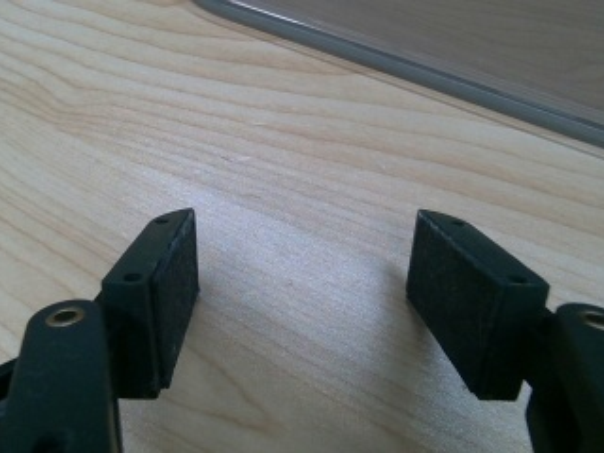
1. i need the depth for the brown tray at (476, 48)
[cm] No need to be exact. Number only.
16
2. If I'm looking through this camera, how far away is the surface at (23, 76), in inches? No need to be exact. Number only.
5
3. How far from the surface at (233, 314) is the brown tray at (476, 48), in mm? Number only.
132
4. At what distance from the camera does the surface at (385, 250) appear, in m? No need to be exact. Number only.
0.11
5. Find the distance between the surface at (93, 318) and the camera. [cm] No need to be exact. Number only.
6
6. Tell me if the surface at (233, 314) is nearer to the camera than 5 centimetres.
No
